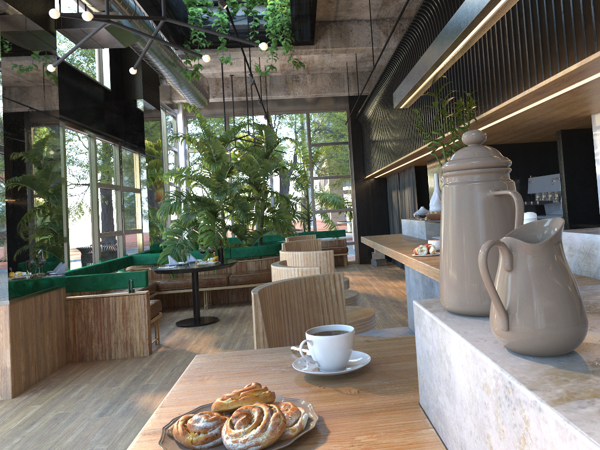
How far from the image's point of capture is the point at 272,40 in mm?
7614

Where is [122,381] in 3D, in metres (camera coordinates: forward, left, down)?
(4.77, 1.48, 1.32)

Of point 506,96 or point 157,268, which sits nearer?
point 506,96

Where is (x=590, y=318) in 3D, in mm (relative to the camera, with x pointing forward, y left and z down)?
(576, -327, 106)

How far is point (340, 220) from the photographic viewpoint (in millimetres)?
12789

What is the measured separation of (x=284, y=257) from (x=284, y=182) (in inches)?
384

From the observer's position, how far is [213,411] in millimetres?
773

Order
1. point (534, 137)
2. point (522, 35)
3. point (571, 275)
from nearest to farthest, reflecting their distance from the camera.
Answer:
point (571, 275)
point (522, 35)
point (534, 137)

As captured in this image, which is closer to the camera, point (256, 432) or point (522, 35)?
point (256, 432)

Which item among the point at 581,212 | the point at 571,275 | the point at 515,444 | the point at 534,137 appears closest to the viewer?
the point at 515,444

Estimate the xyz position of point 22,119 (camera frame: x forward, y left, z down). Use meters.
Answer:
(4.84, 2.43, -0.94)

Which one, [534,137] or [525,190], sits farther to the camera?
[525,190]

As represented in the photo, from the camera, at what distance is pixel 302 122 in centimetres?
1273

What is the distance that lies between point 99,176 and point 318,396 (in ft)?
24.8

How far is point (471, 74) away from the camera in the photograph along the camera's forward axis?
14.9 feet

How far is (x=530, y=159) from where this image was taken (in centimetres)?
640

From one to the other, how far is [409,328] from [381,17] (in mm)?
5476

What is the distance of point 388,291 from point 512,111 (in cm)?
474

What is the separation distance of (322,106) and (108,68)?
583cm

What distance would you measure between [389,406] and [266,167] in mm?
8343

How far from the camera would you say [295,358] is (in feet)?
3.56

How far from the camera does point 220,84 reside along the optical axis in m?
11.8

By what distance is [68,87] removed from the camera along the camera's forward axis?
6.49 metres
